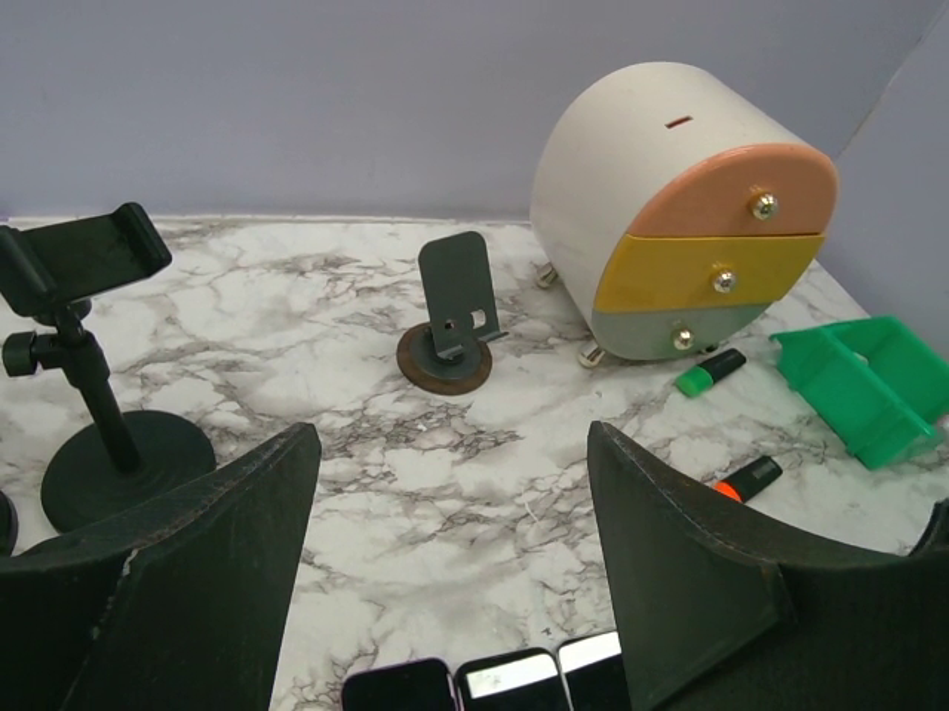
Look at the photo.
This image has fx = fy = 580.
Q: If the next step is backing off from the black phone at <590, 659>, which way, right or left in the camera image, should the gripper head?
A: left
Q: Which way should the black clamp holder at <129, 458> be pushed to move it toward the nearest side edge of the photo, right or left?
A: left
